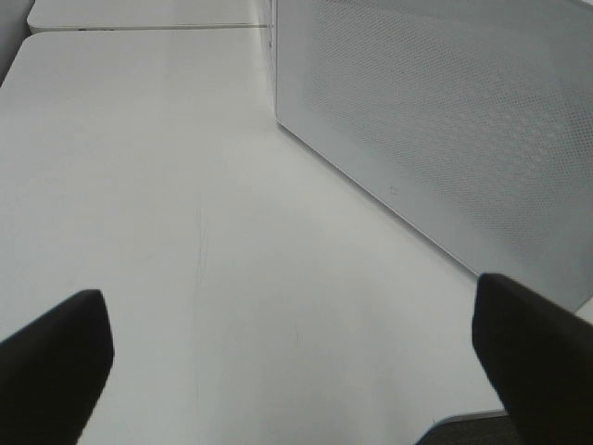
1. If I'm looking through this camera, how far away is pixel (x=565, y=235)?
Estimated at 31.1cm.
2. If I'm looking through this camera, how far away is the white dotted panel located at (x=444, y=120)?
Estimated at 34.5cm.
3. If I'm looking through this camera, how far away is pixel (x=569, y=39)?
Estimated at 25.1cm.
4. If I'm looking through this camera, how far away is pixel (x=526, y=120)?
Estimated at 29.3cm.
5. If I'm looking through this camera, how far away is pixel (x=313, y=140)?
Estimated at 49.6cm.
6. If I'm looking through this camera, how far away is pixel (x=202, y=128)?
Estimated at 53.1cm.
